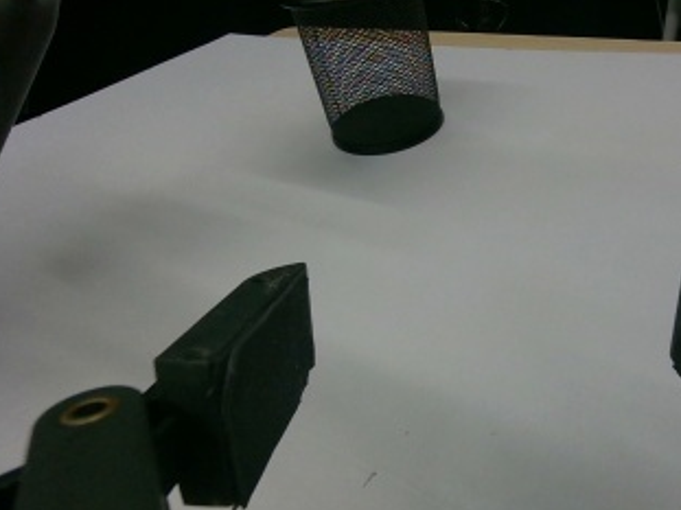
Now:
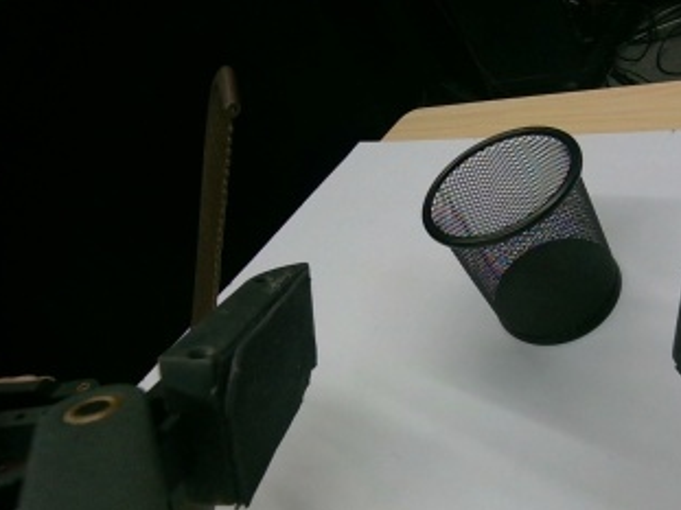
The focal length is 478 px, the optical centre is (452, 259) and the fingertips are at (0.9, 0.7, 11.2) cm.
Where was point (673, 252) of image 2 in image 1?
[495, 112]
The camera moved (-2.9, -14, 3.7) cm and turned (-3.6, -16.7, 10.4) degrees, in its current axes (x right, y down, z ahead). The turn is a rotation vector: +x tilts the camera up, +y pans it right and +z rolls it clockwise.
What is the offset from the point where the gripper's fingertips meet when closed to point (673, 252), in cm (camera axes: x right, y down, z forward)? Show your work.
Match in image 1: (495, 112)
Lens distortion: small
Without the rotation = (495, 112) rotated by (3.6, 16.7, -10.4) degrees = (612, 48)
Disparity in y = 48 - 252 = -204 px
Pixels from centre = 48 - 259 = -211 px
Depth = (focal length · move down - pixels from centre · move ahead) / disparity = (478 · (-14) - (-211) · 3.7) / (-204) = (-6692 - (-780.7)) / (-204) = -5911.3 / (-204) = 29.0 cm
Right of the camera = (x - centre x) · depth / focal length = (673 - 452) · 29.0 / 478 = 13.4 cm
Down from the camera = (y - centre y) · depth / focal length = (252 - 259) · 29.0 / 478 = -0.4 cm
From the fingertips = (right, down, depth) - fingertips = (13.4, -0.4, 29.0) - (0.9, 0.7, 11.2) = (12.5, -1.1, 17.8) cm
Is that point where the fingertips would close? no
